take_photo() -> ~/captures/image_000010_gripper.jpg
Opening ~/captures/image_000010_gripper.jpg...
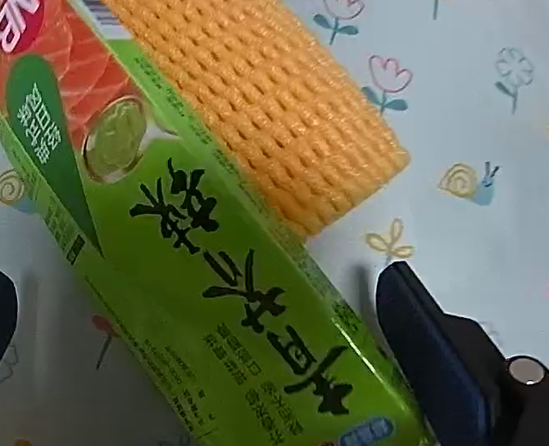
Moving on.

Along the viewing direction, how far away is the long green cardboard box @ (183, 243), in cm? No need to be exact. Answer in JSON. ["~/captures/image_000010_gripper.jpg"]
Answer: {"answer_cm": 10}
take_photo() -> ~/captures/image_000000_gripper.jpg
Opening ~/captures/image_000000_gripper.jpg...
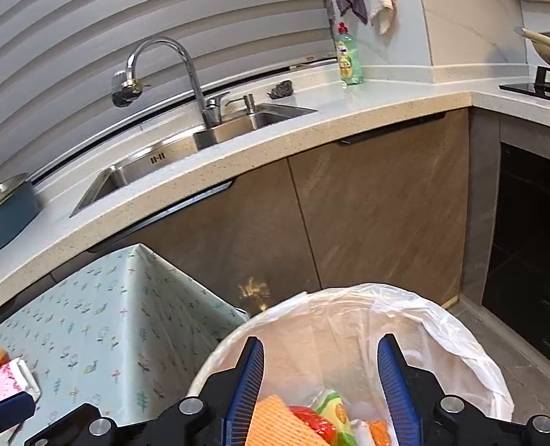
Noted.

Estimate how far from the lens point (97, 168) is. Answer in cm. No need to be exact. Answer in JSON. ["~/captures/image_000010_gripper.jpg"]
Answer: {"answer_cm": 10}
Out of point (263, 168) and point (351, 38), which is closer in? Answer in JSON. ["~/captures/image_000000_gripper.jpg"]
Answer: {"answer": "point (263, 168)"}
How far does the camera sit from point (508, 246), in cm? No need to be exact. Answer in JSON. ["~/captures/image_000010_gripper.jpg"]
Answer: {"answer_cm": 15}
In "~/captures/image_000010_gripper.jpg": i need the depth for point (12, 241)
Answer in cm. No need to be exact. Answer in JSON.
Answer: {"answer_cm": 13}
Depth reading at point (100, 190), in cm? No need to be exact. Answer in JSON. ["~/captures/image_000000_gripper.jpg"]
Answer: {"answer_cm": 75}
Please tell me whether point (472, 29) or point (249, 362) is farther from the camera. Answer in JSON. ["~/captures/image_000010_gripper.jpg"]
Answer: {"answer": "point (472, 29)"}
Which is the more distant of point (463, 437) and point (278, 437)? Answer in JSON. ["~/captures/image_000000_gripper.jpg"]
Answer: {"answer": "point (278, 437)"}
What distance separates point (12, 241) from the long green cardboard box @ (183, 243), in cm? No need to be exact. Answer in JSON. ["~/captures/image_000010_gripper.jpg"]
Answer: {"answer_cm": 7}
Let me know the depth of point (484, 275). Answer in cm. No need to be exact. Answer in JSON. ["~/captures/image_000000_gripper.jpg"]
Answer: {"answer_cm": 85}
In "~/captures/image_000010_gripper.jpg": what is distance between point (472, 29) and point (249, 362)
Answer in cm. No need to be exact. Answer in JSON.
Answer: {"answer_cm": 14}
